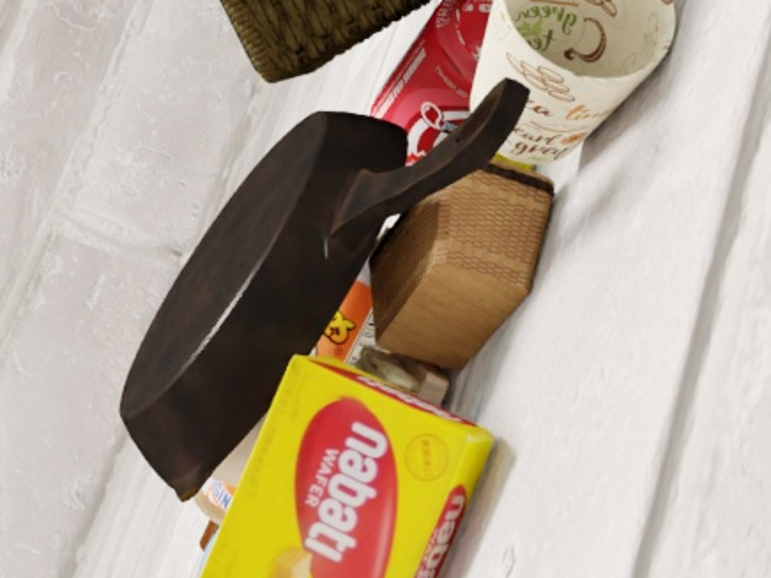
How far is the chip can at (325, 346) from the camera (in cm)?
105.8
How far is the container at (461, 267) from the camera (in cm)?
81.4
